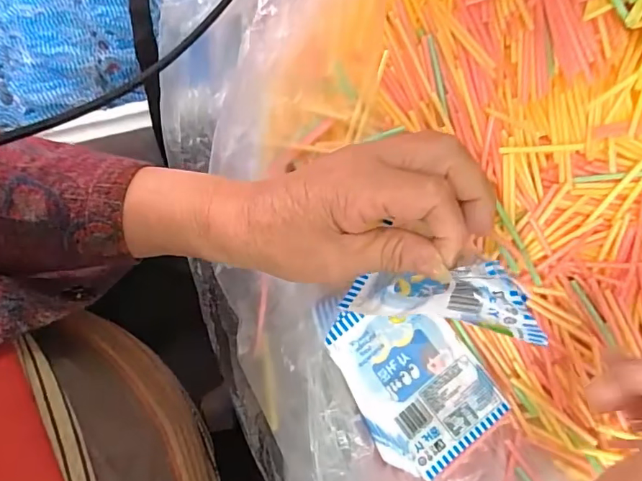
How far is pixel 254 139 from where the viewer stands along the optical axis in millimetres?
293

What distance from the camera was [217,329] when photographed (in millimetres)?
337

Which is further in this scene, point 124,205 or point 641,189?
point 641,189

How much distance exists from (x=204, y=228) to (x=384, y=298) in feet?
0.33

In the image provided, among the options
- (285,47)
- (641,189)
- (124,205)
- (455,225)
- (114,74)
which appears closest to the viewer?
(455,225)

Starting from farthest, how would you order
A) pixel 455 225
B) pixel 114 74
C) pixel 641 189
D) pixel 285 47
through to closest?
pixel 114 74, pixel 641 189, pixel 285 47, pixel 455 225

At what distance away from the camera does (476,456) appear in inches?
11.58

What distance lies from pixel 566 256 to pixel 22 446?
12.74 inches

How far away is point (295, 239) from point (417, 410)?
138 mm

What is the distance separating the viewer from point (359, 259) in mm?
232

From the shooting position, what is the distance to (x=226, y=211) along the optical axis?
24.2 cm

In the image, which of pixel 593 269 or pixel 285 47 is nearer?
pixel 285 47

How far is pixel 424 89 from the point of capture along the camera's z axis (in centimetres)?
32.1

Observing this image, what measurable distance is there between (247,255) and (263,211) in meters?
0.03

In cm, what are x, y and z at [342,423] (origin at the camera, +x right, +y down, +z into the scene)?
(1.3, 11.1, 28.8)

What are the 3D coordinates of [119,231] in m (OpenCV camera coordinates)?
(-0.108, -0.005, 0.255)

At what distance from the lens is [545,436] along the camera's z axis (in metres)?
0.30

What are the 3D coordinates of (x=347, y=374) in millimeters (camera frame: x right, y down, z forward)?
(16, 81, 286)

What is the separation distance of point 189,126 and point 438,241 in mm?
194

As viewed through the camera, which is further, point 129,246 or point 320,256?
point 129,246

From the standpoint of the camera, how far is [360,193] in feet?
0.70

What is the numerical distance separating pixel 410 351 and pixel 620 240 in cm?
15.8

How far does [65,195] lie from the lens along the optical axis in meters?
0.25
